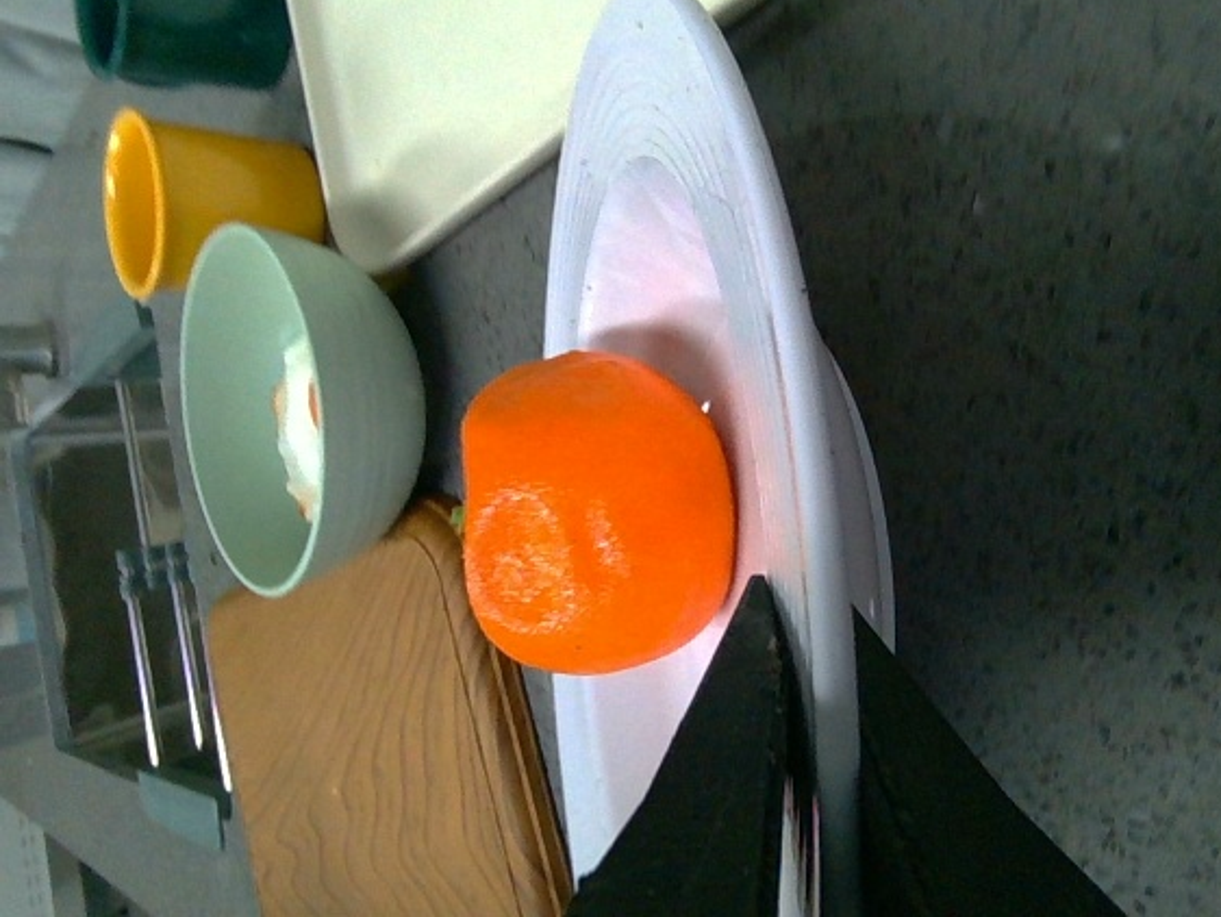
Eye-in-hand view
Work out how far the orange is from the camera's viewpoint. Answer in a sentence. The camera is 14.3 centimetres from the orange.
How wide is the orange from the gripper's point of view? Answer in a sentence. That'd be about 4.8 centimetres.
